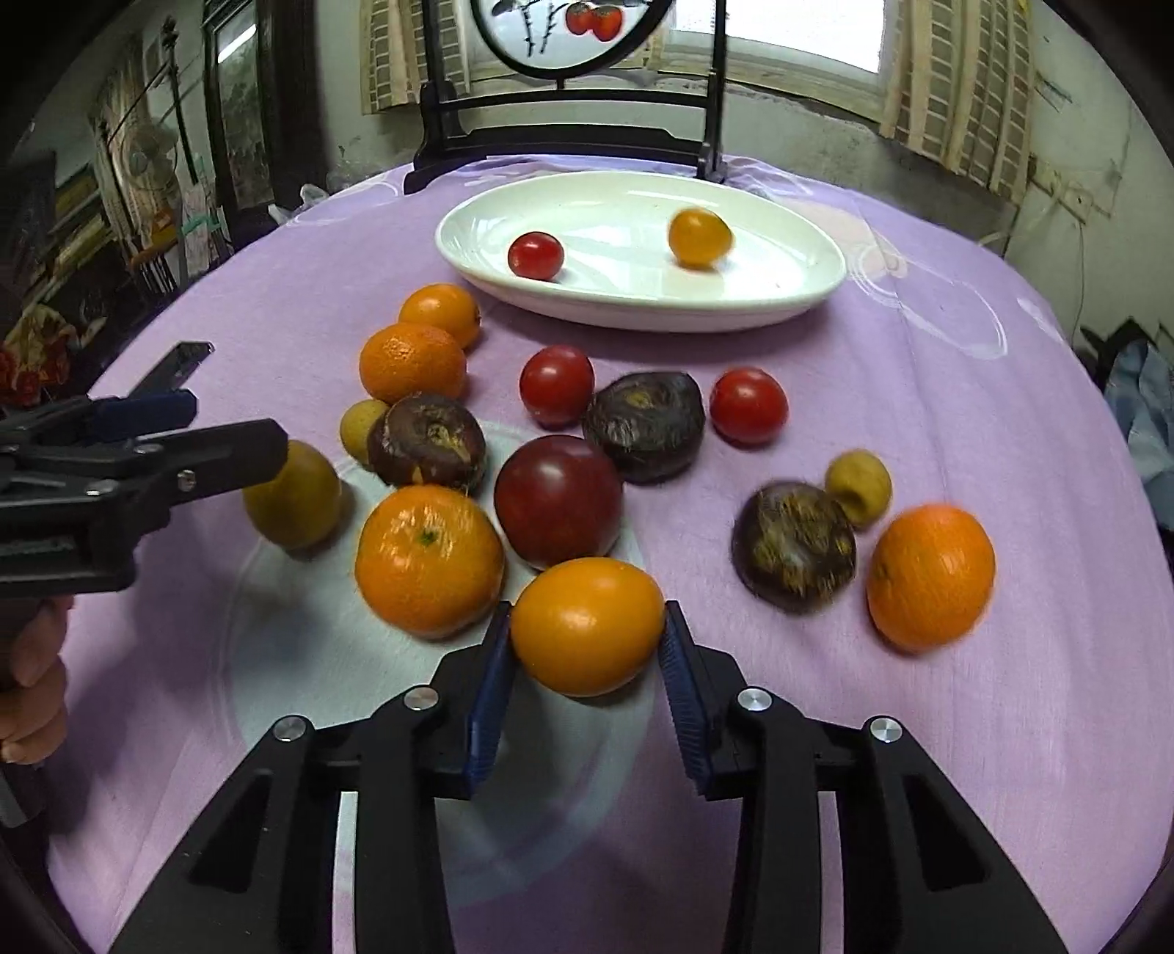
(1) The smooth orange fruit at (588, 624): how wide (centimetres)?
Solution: About 3.7 centimetres across.
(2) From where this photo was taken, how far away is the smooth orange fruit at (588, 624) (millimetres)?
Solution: 98 millimetres, roughly.
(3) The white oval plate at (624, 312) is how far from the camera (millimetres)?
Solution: 174 millimetres or so.
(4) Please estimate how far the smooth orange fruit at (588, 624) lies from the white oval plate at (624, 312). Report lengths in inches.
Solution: Around 5.1 inches.
